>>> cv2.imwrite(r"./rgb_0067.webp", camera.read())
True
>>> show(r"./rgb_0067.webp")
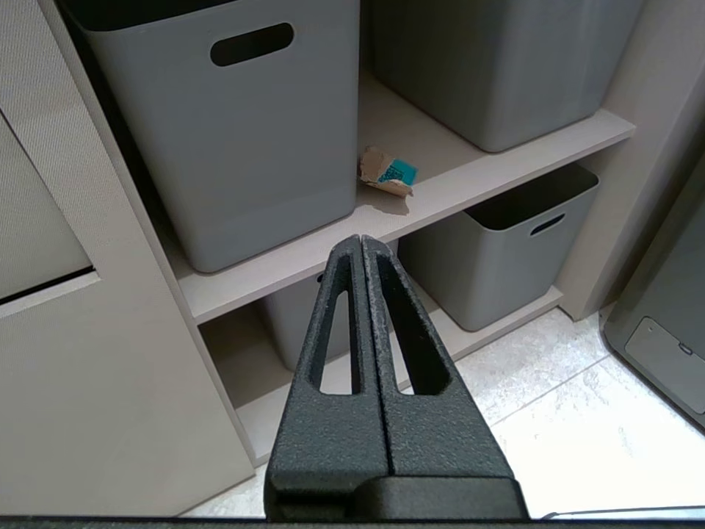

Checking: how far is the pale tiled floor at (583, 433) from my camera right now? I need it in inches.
35.6
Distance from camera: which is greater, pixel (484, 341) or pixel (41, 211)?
pixel (484, 341)
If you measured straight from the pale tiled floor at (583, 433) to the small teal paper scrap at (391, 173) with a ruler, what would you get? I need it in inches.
24.2
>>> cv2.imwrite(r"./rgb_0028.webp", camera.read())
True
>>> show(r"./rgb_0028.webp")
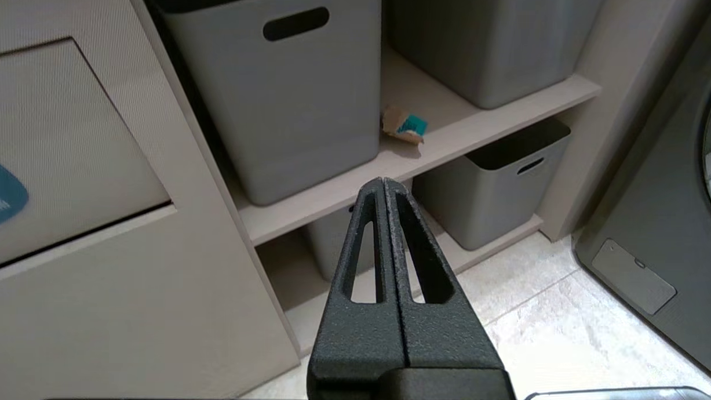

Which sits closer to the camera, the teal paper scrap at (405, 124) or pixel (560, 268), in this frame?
teal paper scrap at (405, 124)
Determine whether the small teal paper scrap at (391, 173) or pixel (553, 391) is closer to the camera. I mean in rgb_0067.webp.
small teal paper scrap at (391, 173)
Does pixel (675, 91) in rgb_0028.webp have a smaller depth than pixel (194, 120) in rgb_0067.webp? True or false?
false
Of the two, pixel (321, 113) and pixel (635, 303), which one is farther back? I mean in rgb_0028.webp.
pixel (635, 303)
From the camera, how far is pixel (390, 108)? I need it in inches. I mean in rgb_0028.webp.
28.2
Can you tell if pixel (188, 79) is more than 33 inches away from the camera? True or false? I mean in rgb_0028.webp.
false
